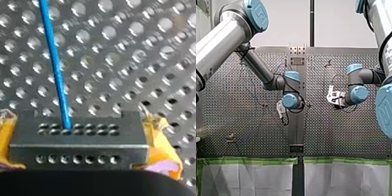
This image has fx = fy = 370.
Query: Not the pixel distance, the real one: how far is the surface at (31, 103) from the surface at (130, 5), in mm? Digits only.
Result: 115
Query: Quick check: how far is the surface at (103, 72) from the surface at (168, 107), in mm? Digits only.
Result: 56
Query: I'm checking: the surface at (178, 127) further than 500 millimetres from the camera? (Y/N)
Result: N
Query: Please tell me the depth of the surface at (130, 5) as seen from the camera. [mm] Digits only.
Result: 262
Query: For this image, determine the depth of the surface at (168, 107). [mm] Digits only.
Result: 283
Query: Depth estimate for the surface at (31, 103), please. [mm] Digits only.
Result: 308
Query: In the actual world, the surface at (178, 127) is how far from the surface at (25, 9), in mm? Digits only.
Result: 149
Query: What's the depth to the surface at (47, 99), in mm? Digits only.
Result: 303
